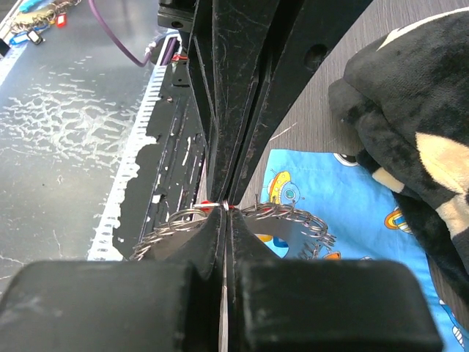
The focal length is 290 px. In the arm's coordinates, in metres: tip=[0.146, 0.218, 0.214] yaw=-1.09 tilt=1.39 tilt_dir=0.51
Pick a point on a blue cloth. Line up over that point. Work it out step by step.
Blue cloth: at (327, 186)
Going straight down, the gripper lands at: (226, 213)
Gap right in the image: about 0.100 m
Gap up in the image: about 0.112 m
Image right, in the arm's axes = (cos(yaw), sin(yaw)) = (cos(-1.09), sin(-1.09)) = (0.462, -0.887)
Image up, in the arm's axes = (-sin(yaw), cos(yaw)) = (0.887, 0.462)
Move = gap right * image right + gap up * image up = 0.100 * (0.462, -0.887) + 0.112 * (0.887, 0.462) = (0.146, -0.037) m
Target = tip + move = (0.146, 0.218) + (0.146, -0.037) = (0.292, 0.181) m
Distance to move = sqrt(0.146^2 + (-0.037)^2) = 0.151 m
Lined up before moving (within 0.02 m)? 0.151 >= 0.02, so no
